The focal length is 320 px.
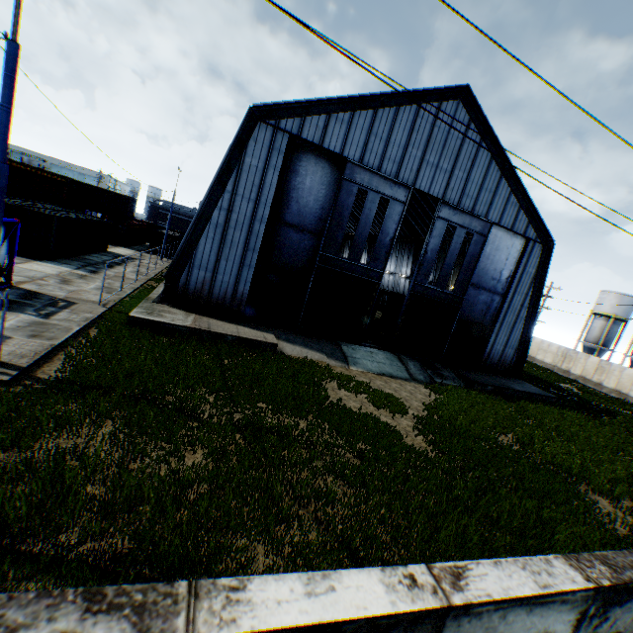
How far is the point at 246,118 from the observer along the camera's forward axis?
52.1 feet

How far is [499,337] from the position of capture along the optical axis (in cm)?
2514

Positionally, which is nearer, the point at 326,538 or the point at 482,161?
the point at 326,538

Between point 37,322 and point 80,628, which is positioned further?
point 37,322

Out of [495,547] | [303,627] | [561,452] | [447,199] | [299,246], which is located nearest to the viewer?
[303,627]

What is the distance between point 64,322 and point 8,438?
7.39m

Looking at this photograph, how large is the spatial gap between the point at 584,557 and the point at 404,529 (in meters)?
5.33

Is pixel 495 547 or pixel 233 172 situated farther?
pixel 233 172

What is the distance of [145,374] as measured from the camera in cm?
990

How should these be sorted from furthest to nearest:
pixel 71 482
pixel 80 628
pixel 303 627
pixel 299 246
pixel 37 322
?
1. pixel 299 246
2. pixel 37 322
3. pixel 71 482
4. pixel 303 627
5. pixel 80 628

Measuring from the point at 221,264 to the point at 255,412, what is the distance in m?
10.2

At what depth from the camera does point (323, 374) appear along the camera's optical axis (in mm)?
15344

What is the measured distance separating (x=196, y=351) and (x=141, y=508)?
25.5ft

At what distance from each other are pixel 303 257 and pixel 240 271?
3.89 m

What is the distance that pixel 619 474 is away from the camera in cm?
1337

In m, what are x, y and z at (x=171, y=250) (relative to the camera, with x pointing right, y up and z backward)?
(-18.23, 8.27, -39.81)

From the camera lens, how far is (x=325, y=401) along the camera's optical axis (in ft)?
40.2

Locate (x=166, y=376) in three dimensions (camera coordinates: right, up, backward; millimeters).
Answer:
(-5019, -2004, -10602)

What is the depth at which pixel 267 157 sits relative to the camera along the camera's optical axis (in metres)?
17.0

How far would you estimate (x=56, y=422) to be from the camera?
22.8 feet

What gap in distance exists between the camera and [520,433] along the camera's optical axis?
14.7 meters

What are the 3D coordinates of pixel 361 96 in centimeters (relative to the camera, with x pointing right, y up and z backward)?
(245, 1197, -1722)

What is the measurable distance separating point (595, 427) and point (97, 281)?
107 feet
